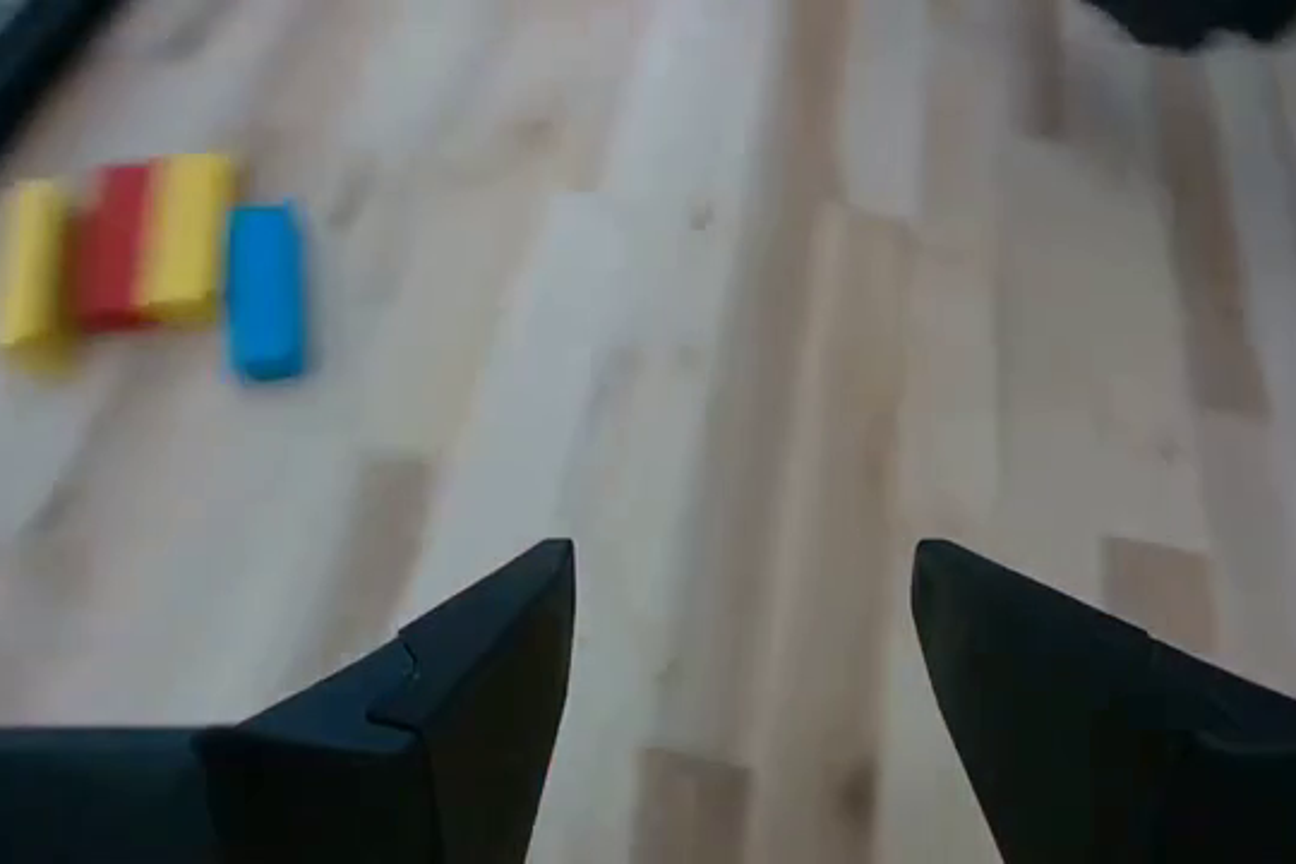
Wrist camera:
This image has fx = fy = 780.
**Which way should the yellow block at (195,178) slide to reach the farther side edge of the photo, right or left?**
right

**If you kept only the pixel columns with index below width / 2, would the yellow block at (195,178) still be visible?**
yes

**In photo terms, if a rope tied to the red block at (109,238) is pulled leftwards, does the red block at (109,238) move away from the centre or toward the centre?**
away from the centre

